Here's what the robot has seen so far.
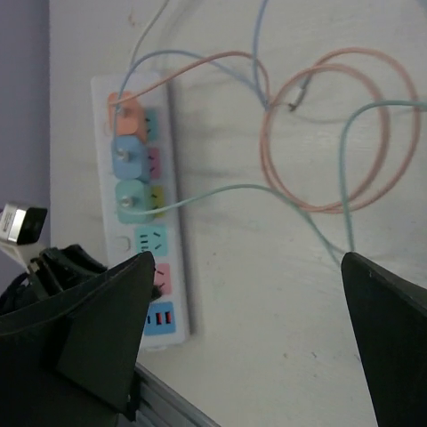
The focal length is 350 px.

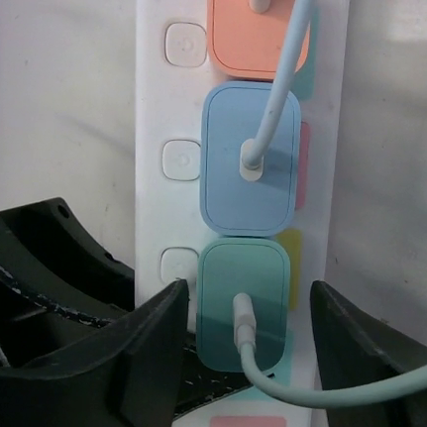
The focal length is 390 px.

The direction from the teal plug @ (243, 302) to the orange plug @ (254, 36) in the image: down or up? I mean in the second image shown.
Up.

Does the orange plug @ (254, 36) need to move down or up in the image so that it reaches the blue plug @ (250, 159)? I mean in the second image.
Down.

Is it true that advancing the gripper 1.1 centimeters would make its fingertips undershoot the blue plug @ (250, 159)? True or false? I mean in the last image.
True.

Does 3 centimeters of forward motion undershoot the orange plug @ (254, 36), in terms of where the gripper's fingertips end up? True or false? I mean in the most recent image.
True.

